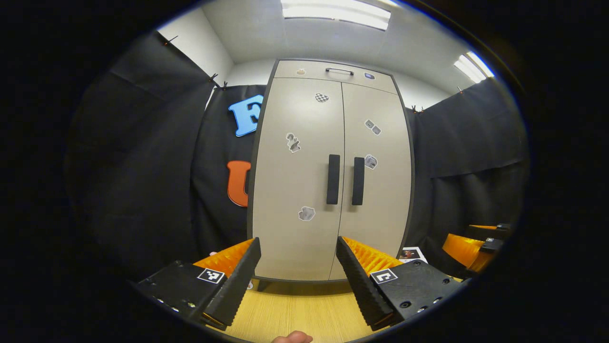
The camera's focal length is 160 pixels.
the tall beige double-door shoe cabinet at (x=329, y=167) depth estimate - 35.8 cm
the small handle at (x=339, y=71) or the point at (x=173, y=151) farther away - the point at (x=173, y=151)
the point at (x=312, y=179) depth estimate - 38.6 cm
